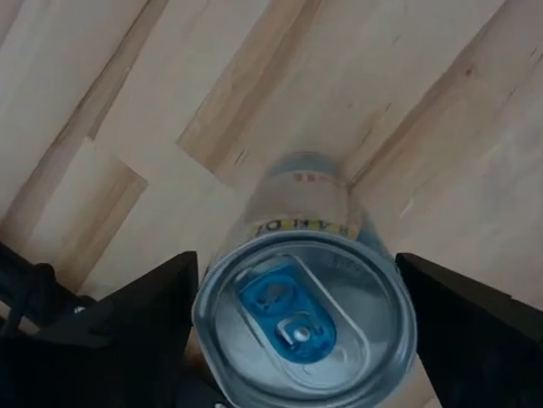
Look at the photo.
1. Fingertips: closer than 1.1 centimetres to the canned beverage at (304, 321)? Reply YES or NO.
NO
